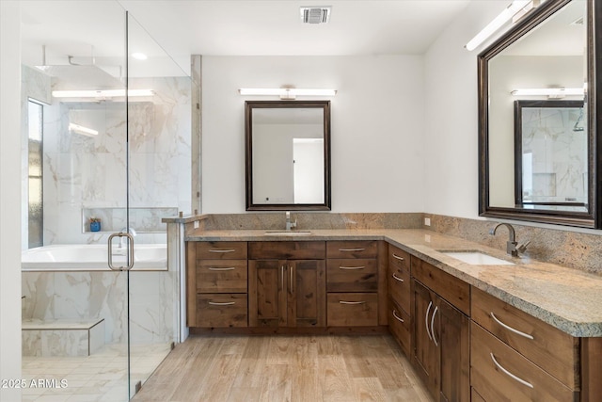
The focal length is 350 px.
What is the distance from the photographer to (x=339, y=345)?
282cm

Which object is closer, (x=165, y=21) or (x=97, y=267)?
(x=97, y=267)

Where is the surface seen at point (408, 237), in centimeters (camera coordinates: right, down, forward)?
(87, 30, 281)

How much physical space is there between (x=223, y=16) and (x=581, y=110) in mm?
2445

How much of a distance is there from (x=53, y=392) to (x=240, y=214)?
7.05 feet

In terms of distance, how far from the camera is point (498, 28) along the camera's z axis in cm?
211

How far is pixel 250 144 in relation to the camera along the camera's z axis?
3.48 m

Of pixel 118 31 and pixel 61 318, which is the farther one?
pixel 118 31

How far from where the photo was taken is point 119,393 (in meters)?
2.02

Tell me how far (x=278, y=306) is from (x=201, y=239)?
34.4 inches

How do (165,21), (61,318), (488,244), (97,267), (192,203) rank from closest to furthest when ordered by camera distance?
(61,318)
(97,267)
(488,244)
(165,21)
(192,203)

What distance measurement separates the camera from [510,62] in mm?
2117

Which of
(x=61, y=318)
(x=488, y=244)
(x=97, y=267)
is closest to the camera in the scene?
(x=61, y=318)

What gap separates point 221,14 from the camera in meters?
2.71

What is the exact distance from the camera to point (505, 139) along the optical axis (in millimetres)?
2172

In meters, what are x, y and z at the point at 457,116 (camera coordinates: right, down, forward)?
(1.28, -0.69, 2.83)

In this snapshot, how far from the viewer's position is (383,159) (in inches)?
140

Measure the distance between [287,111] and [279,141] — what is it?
316 millimetres

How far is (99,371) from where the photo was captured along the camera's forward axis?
1.89m

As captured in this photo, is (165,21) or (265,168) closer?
(165,21)

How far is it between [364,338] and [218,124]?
244cm

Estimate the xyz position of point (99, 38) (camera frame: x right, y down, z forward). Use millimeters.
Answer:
(-1257, -1014, 2168)

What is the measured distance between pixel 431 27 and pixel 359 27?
62cm
